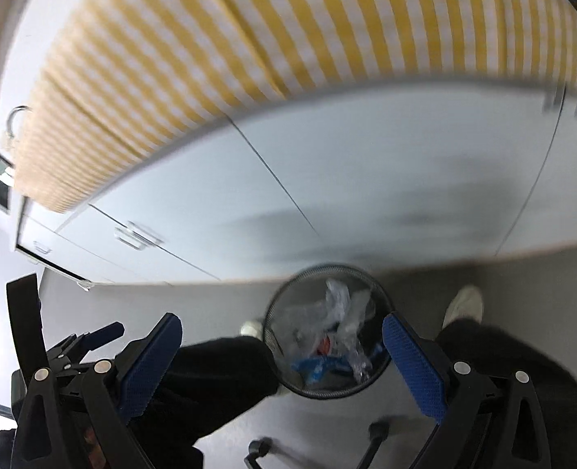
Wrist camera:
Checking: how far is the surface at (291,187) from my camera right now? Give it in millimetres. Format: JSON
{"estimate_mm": 350}
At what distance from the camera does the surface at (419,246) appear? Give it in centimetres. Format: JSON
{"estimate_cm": 48.9}
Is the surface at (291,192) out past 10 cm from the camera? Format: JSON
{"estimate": true}
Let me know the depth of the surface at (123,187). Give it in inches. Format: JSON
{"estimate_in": 14.1}
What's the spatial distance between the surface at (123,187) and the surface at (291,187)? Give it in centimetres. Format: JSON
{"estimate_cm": 28.6}
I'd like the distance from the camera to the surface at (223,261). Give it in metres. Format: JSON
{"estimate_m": 0.661}
